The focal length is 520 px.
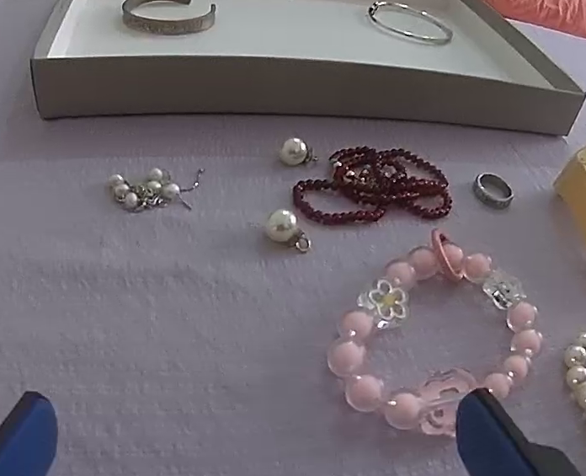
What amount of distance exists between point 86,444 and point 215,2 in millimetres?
329

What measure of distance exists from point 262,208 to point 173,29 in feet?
0.553

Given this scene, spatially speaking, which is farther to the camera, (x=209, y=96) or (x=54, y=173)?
(x=209, y=96)

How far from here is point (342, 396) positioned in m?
0.162

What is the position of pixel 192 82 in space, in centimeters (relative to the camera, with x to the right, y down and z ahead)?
(-4.8, -7.6, 23.9)

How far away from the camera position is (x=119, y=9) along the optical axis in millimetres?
334

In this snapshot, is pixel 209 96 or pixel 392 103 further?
pixel 392 103

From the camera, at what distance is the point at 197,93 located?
244mm

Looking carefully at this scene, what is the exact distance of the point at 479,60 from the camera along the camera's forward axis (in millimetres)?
370

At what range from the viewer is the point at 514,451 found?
0.278 feet

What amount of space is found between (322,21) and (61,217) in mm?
257

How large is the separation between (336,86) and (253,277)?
0.391ft

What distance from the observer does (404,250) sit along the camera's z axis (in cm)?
21.3

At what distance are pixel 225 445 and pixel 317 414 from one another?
0.031 m

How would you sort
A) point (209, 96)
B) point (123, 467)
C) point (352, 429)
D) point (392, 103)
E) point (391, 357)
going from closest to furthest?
point (123, 467) → point (352, 429) → point (391, 357) → point (209, 96) → point (392, 103)

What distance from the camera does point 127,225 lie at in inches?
7.78

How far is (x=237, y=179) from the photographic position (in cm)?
22.6

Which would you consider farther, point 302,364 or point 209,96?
point 209,96

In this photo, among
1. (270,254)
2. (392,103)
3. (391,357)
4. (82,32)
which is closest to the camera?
(391,357)

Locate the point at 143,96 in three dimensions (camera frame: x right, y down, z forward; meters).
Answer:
(-0.072, -0.070, 0.239)

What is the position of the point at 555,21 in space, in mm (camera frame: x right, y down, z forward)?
(699, -573, 1157)

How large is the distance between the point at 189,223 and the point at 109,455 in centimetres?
9.8

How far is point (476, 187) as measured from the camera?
9.81 inches
